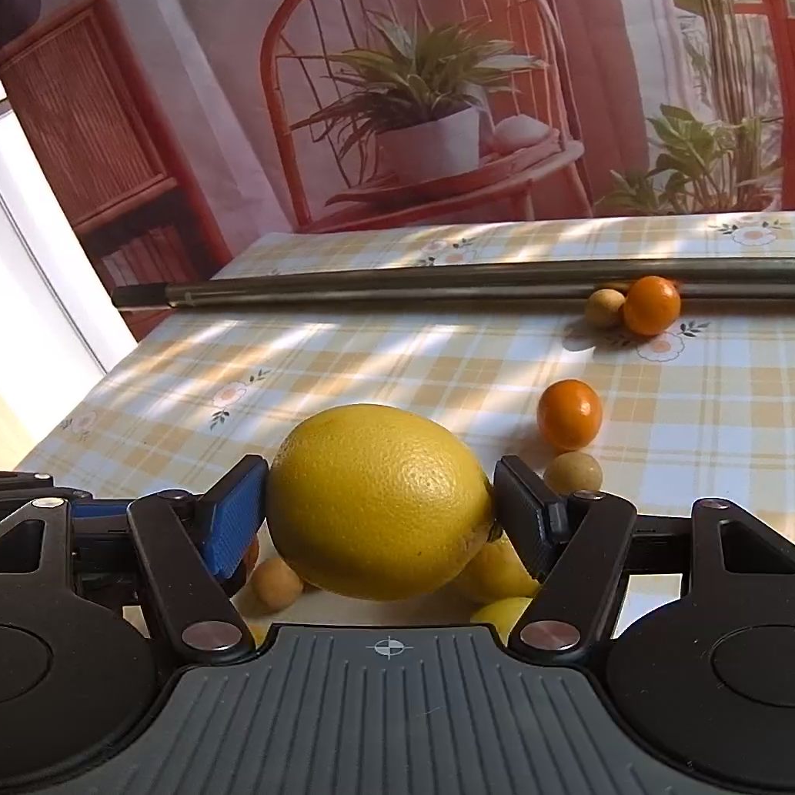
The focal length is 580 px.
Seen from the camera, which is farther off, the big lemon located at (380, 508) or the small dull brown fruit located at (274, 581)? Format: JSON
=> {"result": "small dull brown fruit"}
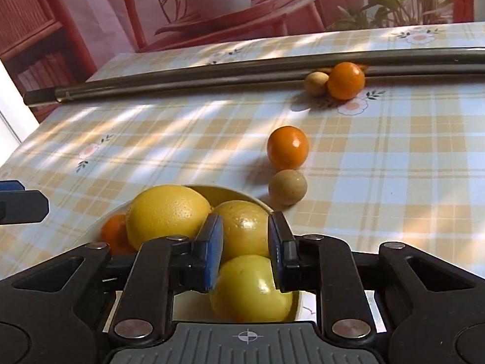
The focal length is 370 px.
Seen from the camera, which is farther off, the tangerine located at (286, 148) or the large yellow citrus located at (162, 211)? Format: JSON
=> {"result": "tangerine"}
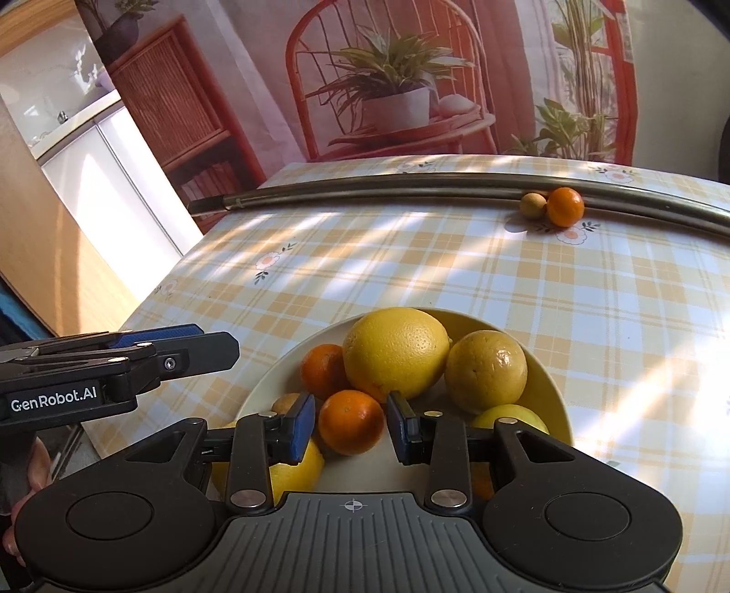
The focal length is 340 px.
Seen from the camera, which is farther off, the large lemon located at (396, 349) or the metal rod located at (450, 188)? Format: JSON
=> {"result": "metal rod"}
